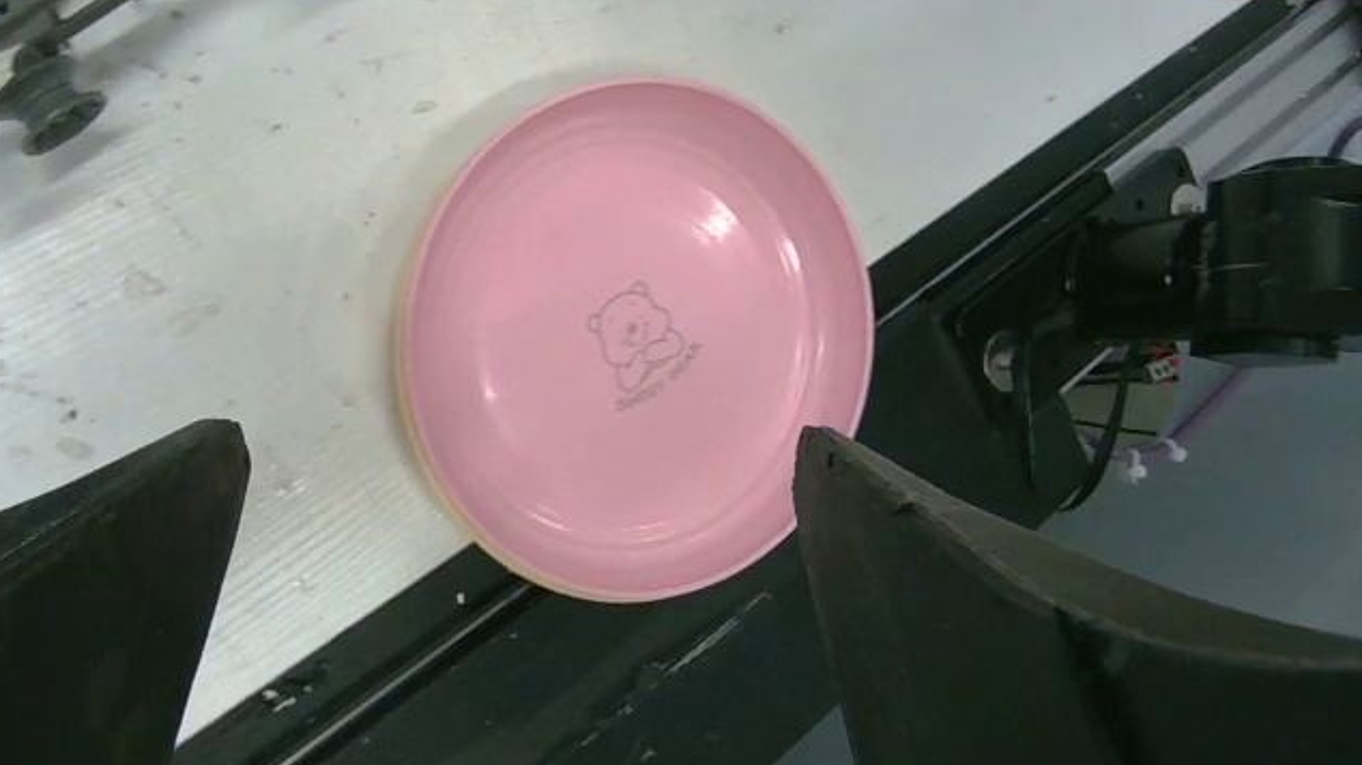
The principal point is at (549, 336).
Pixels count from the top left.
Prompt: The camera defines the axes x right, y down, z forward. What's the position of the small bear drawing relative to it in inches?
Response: 1.5, 0.1, 15.1

